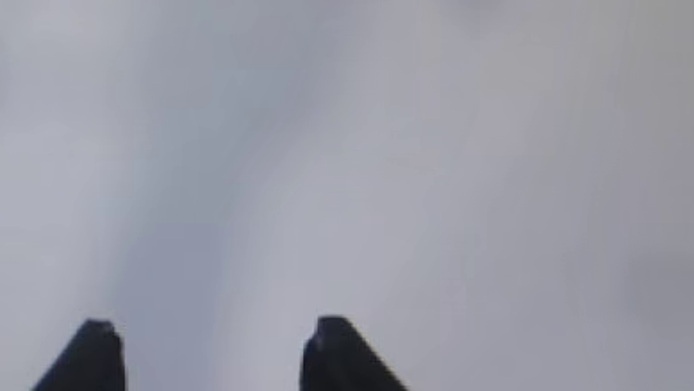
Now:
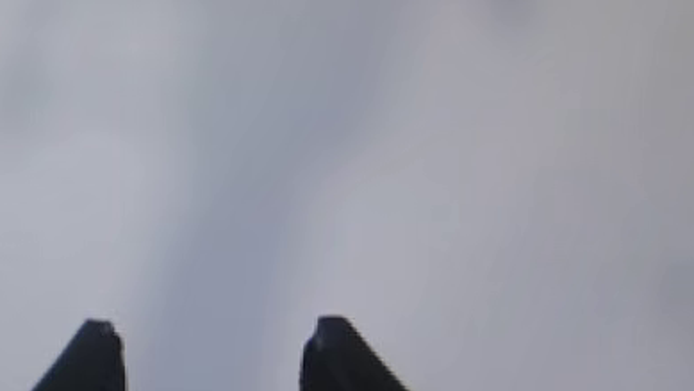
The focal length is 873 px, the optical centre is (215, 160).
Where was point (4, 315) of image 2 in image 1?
out of view
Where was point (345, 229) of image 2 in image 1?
[300, 216]
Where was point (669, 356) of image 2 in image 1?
[616, 340]
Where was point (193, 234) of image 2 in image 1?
[148, 222]
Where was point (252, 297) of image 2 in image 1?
[207, 284]
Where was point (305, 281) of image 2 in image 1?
[260, 268]
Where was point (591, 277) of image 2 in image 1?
[541, 263]
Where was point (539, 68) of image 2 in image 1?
[491, 56]
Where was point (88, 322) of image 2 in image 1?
on the gripper
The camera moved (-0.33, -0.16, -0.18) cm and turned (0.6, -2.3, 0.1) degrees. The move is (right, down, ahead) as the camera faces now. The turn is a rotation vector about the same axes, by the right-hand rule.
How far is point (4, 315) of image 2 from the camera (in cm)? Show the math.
Match in image 1: out of view, so can't triangulate
Depth by eye ≈ 32.5 cm
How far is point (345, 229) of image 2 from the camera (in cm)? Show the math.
Match in image 1: (300, 216)
Lens distortion: small
With the camera's turn undone = (300, 216) rotated by (-0.6, 2.3, -0.1) degrees = (336, 225)
Disparity in x = 336 - 345 = -9 px, too small to triangulate
Depth by eye ≈ 31.6 cm
